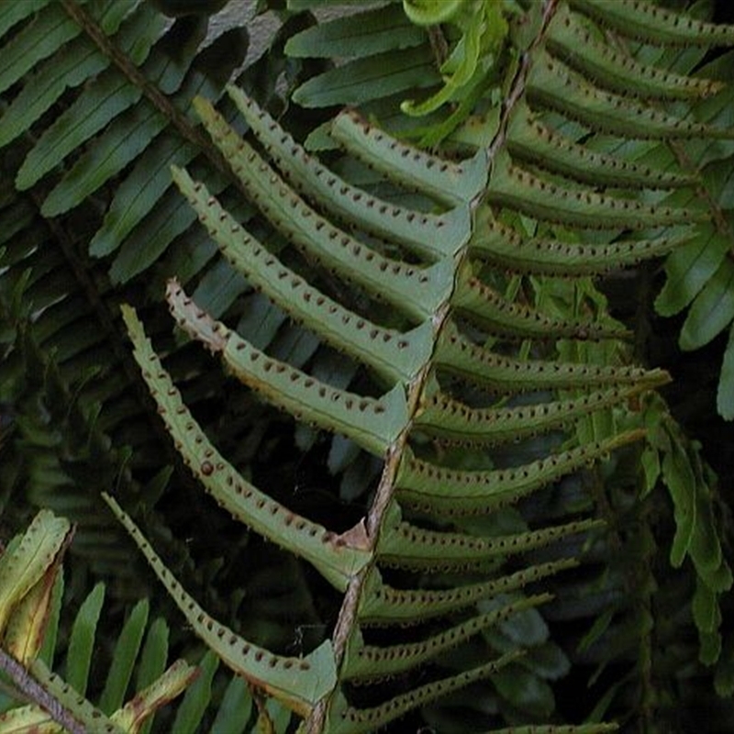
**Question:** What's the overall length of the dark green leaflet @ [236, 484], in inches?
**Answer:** 2.5 in

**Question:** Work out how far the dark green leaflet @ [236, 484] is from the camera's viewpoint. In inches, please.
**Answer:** 13.9 in

